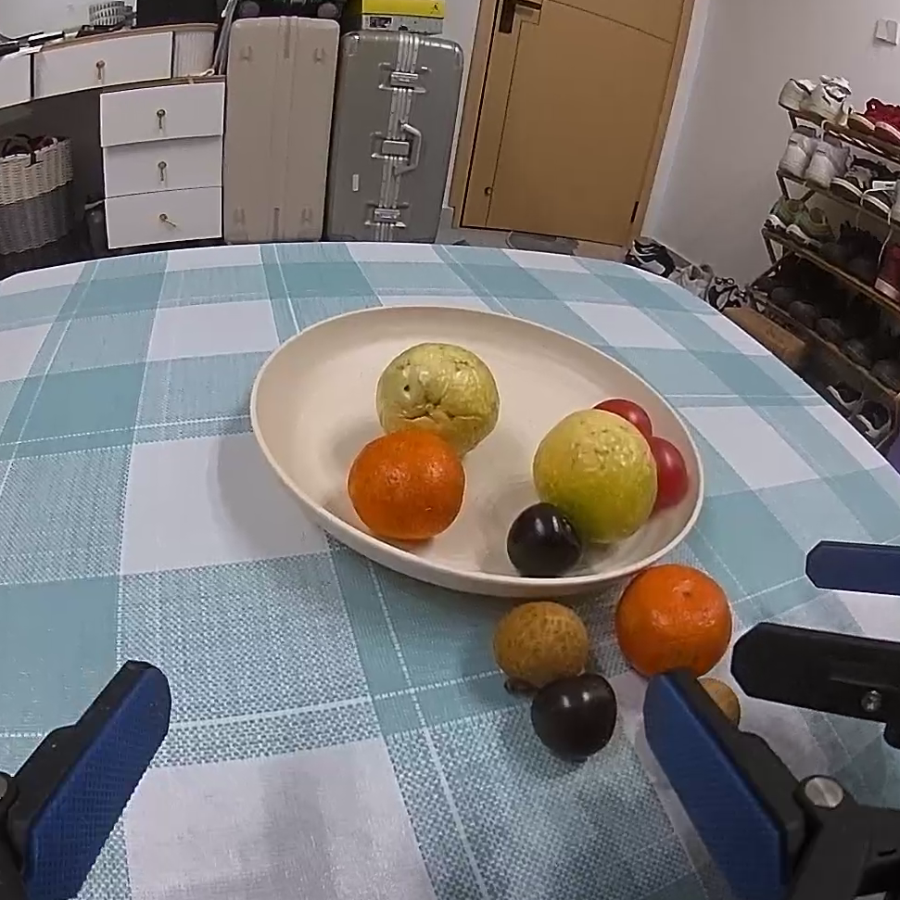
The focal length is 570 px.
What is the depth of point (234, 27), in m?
1.052
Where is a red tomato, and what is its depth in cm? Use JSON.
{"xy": [671, 467], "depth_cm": 22.3}
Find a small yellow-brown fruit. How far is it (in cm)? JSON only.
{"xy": [542, 642], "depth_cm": 15.8}
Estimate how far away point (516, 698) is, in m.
0.170
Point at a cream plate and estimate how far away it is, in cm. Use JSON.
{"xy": [316, 387], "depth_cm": 26.7}
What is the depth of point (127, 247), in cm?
141.3
